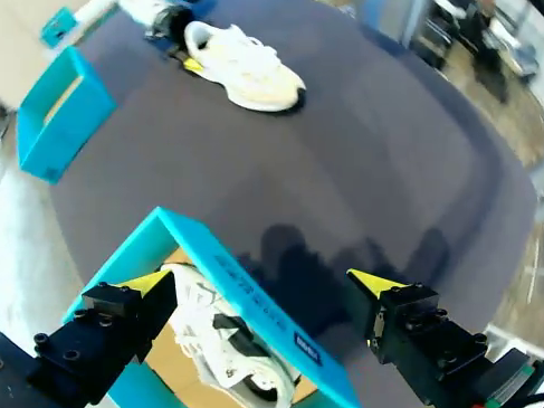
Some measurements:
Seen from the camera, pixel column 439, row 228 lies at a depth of 14 in.
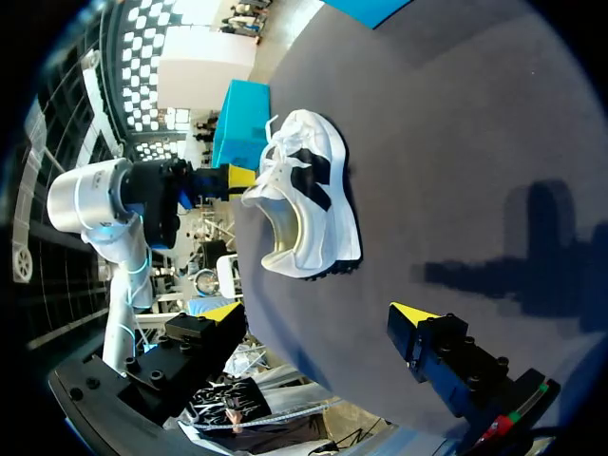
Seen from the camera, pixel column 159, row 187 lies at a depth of 7 in.
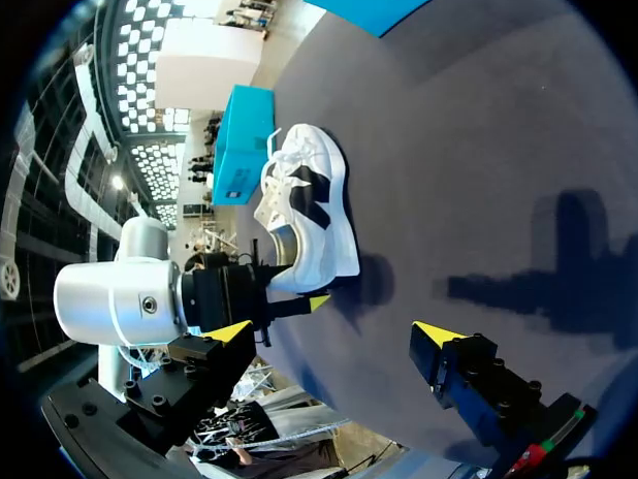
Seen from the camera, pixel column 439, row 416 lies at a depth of 7 in.
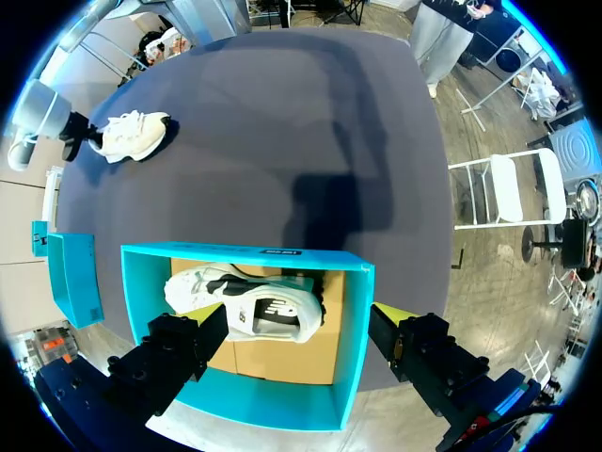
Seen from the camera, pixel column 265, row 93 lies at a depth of 14 in.
